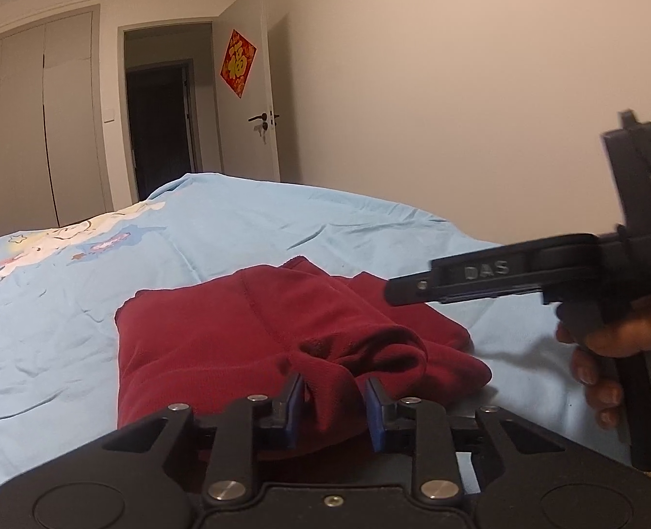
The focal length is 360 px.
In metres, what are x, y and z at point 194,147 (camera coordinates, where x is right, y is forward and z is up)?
(-1.579, 4.039, 1.439)

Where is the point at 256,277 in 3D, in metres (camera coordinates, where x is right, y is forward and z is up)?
(-0.063, 0.328, -0.011)

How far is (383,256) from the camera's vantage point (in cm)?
48.8

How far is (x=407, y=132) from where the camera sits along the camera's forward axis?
1.778 metres

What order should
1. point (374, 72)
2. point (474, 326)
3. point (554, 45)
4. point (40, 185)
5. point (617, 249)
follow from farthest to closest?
point (40, 185) > point (374, 72) > point (554, 45) > point (474, 326) > point (617, 249)

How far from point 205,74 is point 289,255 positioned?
403.8 cm

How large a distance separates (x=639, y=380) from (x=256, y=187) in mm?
1012

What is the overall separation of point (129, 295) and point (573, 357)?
50.8 centimetres

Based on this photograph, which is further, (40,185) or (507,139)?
(40,185)

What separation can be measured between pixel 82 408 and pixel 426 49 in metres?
1.843

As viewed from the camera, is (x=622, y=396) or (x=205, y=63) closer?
(x=622, y=396)

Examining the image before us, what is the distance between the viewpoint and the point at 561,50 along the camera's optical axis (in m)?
0.941

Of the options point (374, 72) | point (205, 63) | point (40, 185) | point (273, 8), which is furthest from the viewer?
point (205, 63)

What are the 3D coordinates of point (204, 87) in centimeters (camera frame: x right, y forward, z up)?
(-139.4, 369.3, 207.8)

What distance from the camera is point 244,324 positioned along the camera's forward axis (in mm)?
258

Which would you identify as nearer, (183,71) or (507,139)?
(507,139)

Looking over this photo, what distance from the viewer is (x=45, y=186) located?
7.085 feet

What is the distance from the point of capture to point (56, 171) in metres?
2.183

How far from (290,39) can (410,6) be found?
4.059 ft

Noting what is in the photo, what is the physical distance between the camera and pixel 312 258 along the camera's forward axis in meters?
0.515

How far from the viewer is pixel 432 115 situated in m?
1.599

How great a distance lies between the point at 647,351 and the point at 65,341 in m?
0.531

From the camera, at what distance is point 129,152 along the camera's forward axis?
2.512 m
